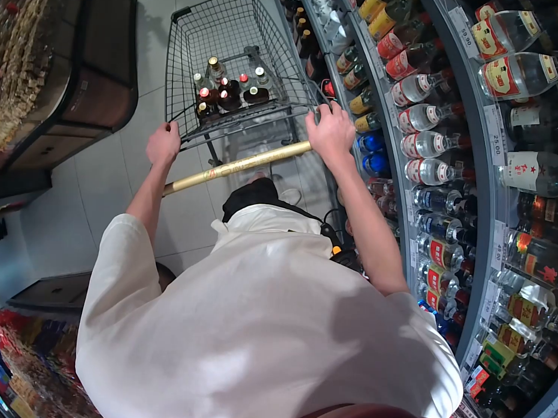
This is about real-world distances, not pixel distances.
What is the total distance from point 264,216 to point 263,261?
0.23 m

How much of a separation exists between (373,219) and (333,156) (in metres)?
0.16

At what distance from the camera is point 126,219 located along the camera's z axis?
0.871ft

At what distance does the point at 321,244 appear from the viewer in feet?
1.43

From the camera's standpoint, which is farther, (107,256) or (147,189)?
(147,189)

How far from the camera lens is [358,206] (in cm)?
44.1

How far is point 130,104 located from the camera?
1.22 m

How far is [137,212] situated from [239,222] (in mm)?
239

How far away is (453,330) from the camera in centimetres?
54.9

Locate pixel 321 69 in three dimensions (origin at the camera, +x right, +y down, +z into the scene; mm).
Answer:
(216, -717, 1024)

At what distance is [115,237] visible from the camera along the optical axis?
0.23m

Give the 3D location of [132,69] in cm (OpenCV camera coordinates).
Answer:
(-105.6, -99.2, 117.7)

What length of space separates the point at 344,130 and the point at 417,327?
413mm

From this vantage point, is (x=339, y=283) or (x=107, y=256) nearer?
(x=107, y=256)

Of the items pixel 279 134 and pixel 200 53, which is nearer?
pixel 200 53

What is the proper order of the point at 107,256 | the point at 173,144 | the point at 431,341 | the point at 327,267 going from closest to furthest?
the point at 107,256 → the point at 431,341 → the point at 327,267 → the point at 173,144

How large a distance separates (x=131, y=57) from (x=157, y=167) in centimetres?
143.7

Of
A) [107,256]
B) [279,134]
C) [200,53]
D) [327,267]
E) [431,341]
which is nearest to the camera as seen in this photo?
[107,256]

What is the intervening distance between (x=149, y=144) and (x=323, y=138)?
44.6 cm

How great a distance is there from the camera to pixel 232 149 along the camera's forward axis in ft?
4.53

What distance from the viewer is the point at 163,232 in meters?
1.45

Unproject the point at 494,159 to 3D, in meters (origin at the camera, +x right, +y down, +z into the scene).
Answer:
(0.371, -0.082, 0.258)

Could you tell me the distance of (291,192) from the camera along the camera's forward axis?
4.622 ft
